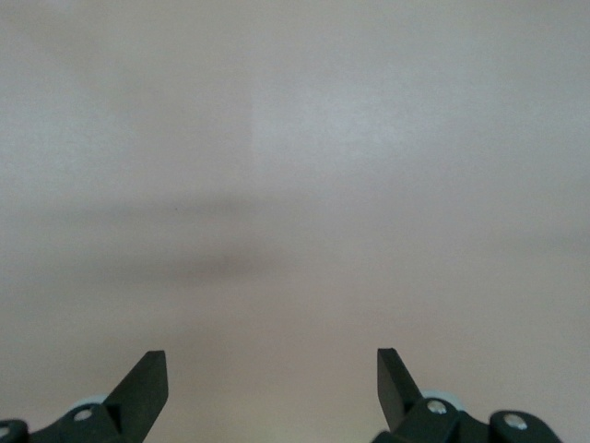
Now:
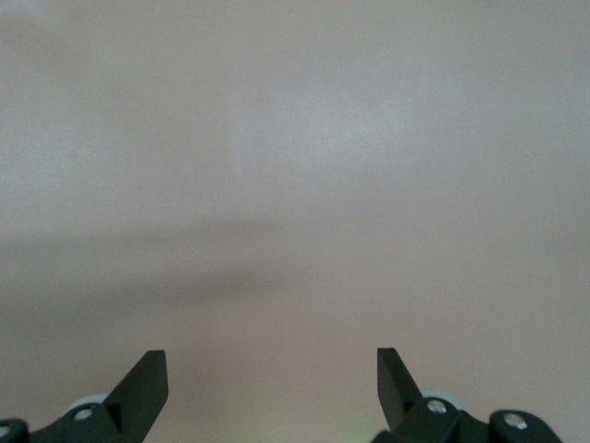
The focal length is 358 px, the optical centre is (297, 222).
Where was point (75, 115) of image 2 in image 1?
[85, 107]
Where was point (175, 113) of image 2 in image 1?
[193, 109]
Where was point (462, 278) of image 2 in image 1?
[483, 293]
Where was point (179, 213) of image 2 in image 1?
[193, 216]
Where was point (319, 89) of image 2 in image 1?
[348, 91]
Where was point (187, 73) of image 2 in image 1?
[208, 67]
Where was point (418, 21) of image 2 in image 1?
[457, 23]
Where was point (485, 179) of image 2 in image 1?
[515, 193]
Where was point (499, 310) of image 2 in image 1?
[519, 327]
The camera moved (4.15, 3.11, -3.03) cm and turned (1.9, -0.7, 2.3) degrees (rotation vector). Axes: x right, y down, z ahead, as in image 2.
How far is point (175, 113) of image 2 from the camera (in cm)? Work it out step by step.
Same point in image 1: (193, 109)
Lens distortion: small
Without the rotation = (193, 109) rotated by (-1.9, 0.7, -2.3) degrees = (195, 126)
Shift in x = 195 - 175 = 20 px
Pixels from centre = 195 - 297 = -102 px
Depth = (focal length * move right - pixels from centre * move ahead) / shift = (358 * 4.15 - (-102) * (-3.03)) / 20 = (1485.7 - 309.06) / 20 = 1176.64 / 20 = 58.8 cm
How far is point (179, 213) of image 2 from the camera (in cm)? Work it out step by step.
Same point in image 1: (193, 216)
Lens distortion: small
Without the rotation = (193, 216) rotated by (-1.9, 0.7, -2.3) degrees = (198, 232)
Shift in x = 198 - 179 = 19 px
Pixels from centre = 198 - 297 = -99 px
Depth = (focal length * move right - pixels from centre * move ahead) / shift = (358 * 4.15 - (-99) * (-3.03)) / 19 = (1485.7 - 299.97) / 19 = 1185.73 / 19 = 62.4 cm
